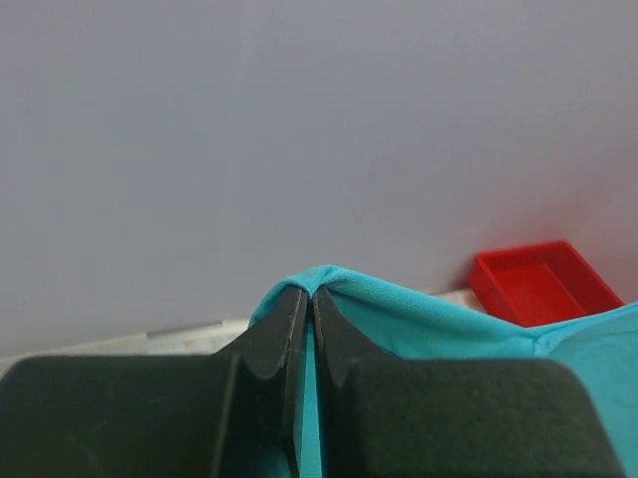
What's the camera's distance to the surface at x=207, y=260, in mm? 535mm
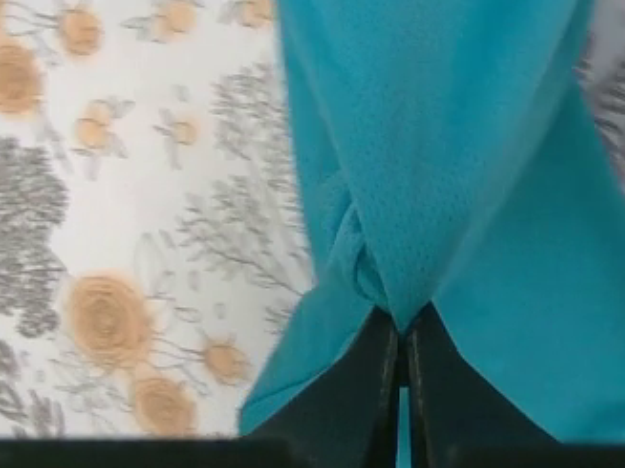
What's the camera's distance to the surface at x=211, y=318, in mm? 301mm
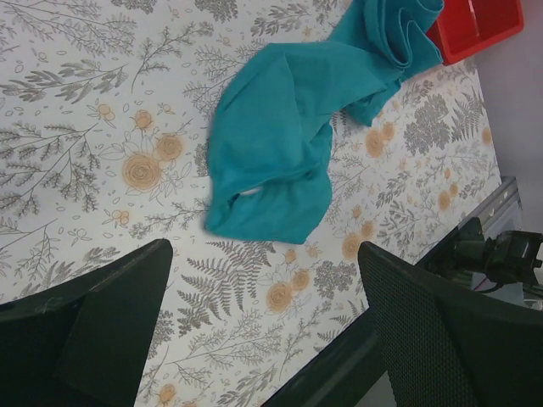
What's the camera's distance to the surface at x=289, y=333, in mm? 457mm
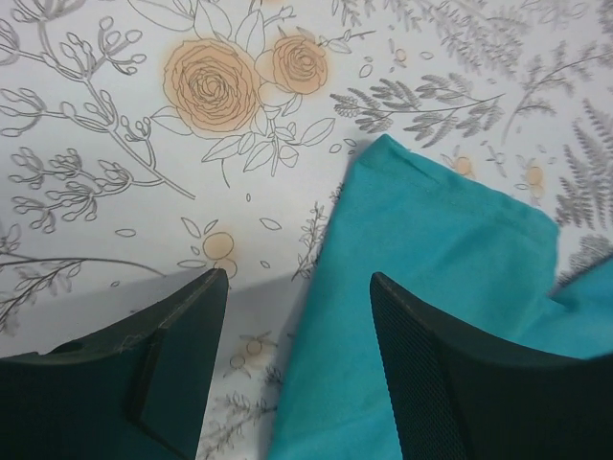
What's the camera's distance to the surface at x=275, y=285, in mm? 164mm
